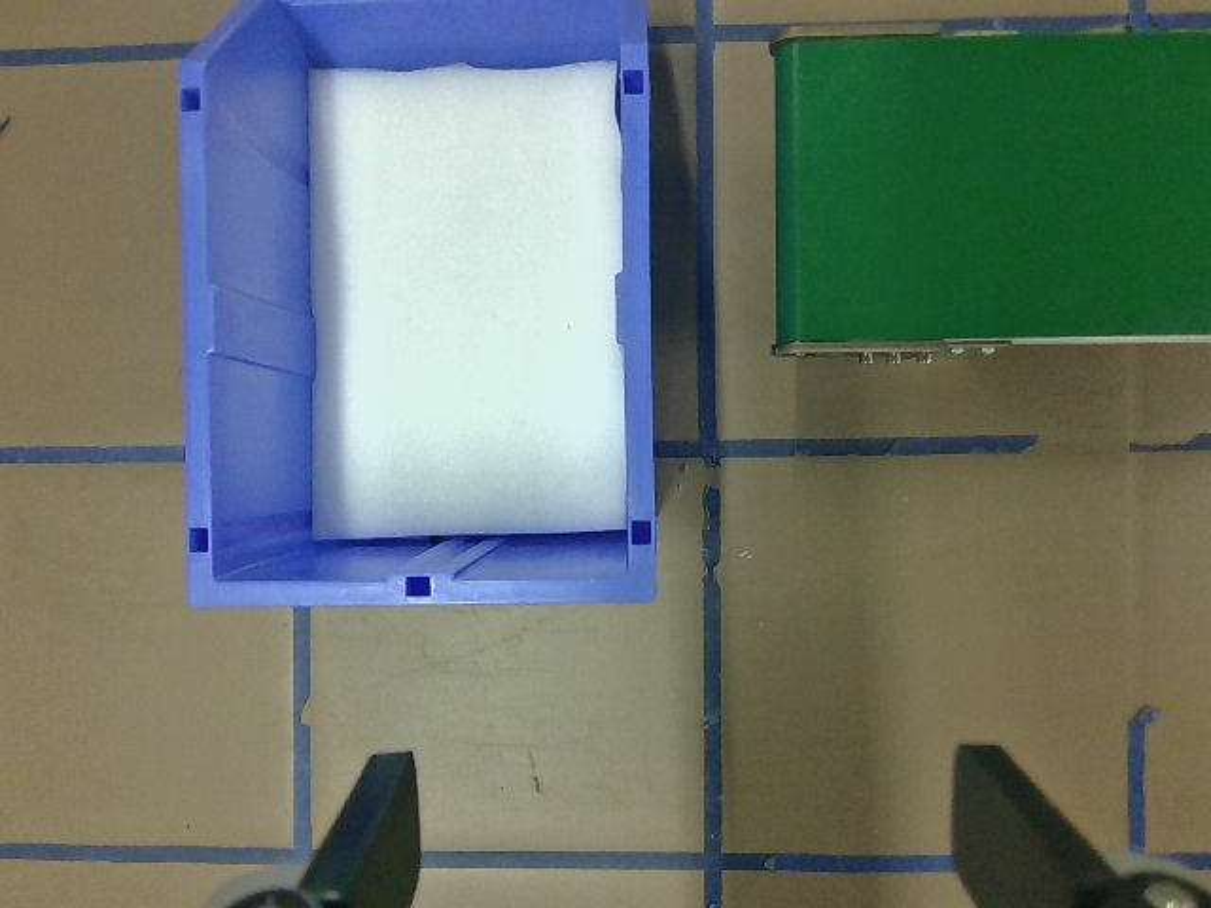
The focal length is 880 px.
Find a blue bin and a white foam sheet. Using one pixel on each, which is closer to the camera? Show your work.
Blue bin: pixel (250, 350), depth ≈ 41.1 cm
White foam sheet: pixel (468, 184), depth ≈ 47.3 cm
Depths: 41.1 < 47.3
Closer: blue bin
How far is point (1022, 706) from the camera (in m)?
0.499
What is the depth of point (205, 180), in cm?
37.9
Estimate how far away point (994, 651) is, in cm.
49.9
